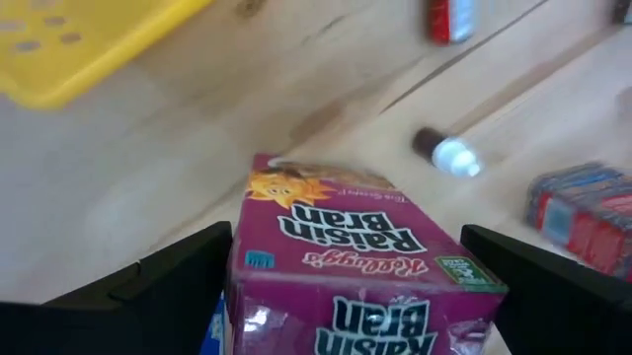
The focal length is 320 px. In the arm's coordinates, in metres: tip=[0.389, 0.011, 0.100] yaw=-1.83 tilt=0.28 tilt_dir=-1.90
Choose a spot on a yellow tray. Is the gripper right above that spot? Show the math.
Yellow tray: pixel (69, 38)
Spot straight below the gripper: (348, 236)
Error right in the image ≈ -0.087 m
Error up in the image ≈ 0.065 m
Image right, in the arm's axes = (cos(yaw), sin(yaw)) = (cos(-1.83), sin(-1.83)) = (-0.256, -0.967)
Image up, in the arm's axes = (-sin(yaw), cos(yaw)) = (0.967, -0.256)
Move = error right * image right + error up * image up = -0.087 * (-0.256, -0.967) + 0.065 * (0.967, -0.256) = (0.085, 0.067) m
Goal = tip + move = (0.389, 0.011) + (0.085, 0.067) = (0.474, 0.078) m
Distance to move = sqrt(0.085^2 + 0.067^2) = 0.108 m
Lined up (within 0.02 m)? 0.108 >= 0.02, so no
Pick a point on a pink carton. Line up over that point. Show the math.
Pink carton: pixel (356, 282)
Spot straight below the gripper: (348, 236)
Error right in the image ≈ -0.011 m, after correcting for the viewing angle (in raw pixels, the point is right of the landing spot)
Error up in the image ≈ 0.011 m, after correcting for the viewing angle (in raw pixels, the point is below the landing spot)
Image right, in the arm's axes = (cos(yaw), sin(yaw)) = (cos(-1.83), sin(-1.83)) = (-0.256, -0.967)
Image up, in the arm's axes = (-sin(yaw), cos(yaw)) = (0.967, -0.256)
Move = error right * image right + error up * image up = -0.011 * (-0.256, -0.967) + 0.011 * (0.967, -0.256) = (0.013, 0.008) m
Goal = tip + move = (0.389, 0.011) + (0.013, 0.008) = (0.402, 0.019) m
Distance to move = sqrt(0.013^2 + 0.008^2) = 0.015 m
Lined up to begin with (within 0.02 m)? 0.015 < 0.02, so yes
